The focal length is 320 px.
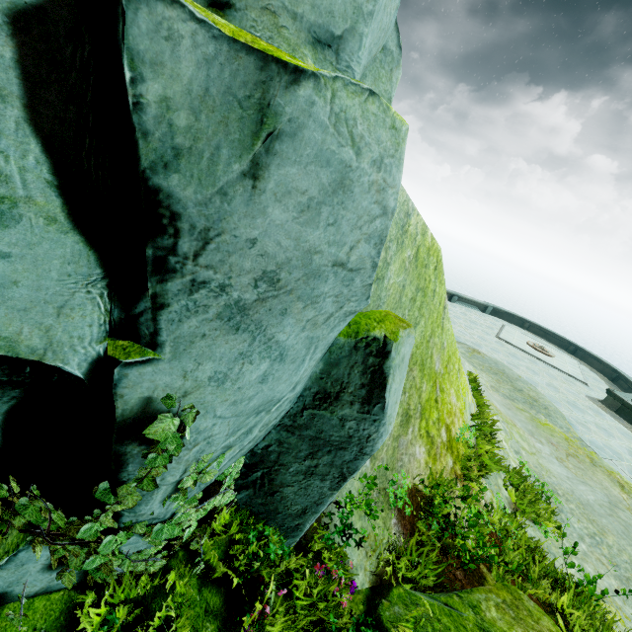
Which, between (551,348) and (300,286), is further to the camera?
(551,348)

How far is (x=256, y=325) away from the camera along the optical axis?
7.29ft

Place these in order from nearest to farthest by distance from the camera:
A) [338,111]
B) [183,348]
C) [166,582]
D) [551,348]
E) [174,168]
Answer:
[174,168]
[338,111]
[183,348]
[166,582]
[551,348]

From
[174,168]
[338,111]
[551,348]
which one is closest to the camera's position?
[174,168]

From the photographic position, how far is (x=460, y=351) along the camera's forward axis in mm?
15797

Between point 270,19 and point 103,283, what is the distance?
1976 mm

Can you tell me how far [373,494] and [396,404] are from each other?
2008 mm

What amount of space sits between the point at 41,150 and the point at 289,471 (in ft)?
10.9

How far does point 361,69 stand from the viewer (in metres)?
2.85

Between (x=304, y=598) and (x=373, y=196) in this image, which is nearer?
(x=373, y=196)

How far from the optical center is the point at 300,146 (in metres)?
1.75

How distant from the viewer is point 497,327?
25.0m

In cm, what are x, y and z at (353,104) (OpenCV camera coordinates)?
(22, -124, 185)

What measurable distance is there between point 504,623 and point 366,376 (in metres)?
3.38

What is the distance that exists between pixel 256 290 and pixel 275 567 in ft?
9.79

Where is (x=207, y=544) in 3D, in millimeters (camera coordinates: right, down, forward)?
(-1091, 2307, 3189)

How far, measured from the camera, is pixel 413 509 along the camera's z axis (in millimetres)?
4871

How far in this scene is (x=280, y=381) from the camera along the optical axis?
271 centimetres

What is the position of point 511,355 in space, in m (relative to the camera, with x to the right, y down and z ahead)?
(11.98, 2.46, 19.41)

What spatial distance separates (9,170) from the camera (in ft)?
5.18

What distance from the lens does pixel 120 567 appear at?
278cm

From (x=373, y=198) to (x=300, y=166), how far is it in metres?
0.61

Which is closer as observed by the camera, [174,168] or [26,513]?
[174,168]
